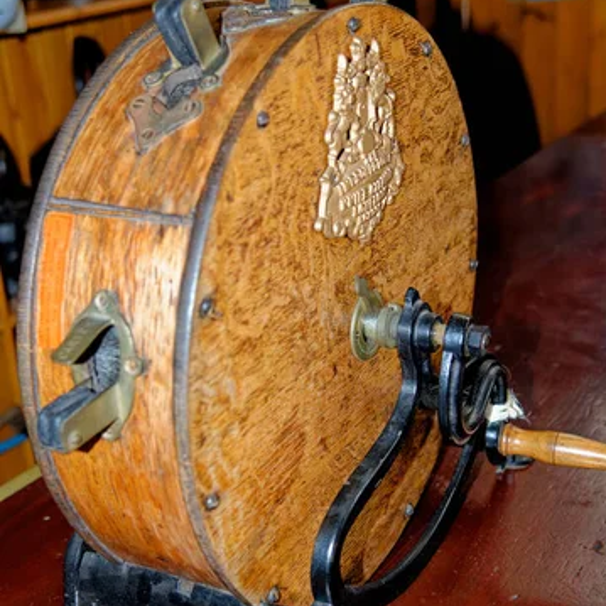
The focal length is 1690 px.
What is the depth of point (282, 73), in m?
0.95
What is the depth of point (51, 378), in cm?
97.5
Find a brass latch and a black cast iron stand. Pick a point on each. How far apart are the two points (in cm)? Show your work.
Brass latch: at (93, 378), depth ~ 95.8 cm
Black cast iron stand: at (333, 603), depth ~ 102.8 cm
Offset in the image plane ~ 19.2 cm
Depth offset = 102.8 - 95.8 = 7.0 cm
Straight-line distance = sqrt(offset in the image plane**2 + depth offset**2) = sqrt(19.2**2 + 7.0**2) = 20.4 cm
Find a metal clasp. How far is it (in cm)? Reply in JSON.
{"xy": [178, 70], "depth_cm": 96.2}
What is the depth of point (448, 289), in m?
1.19
